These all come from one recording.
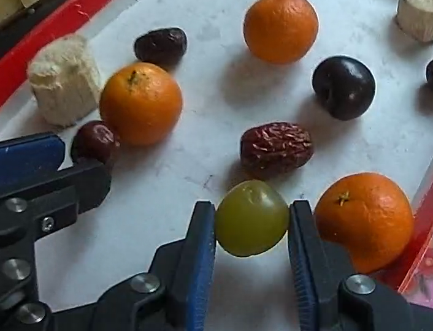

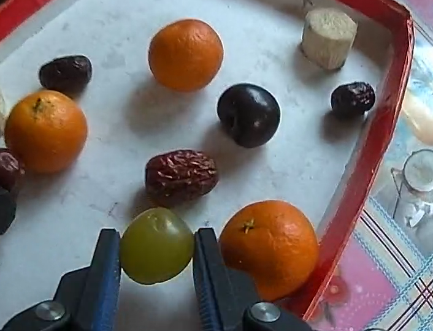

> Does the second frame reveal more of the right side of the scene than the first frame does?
yes
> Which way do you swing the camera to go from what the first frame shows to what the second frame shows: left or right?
right
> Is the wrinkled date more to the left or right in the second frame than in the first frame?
left
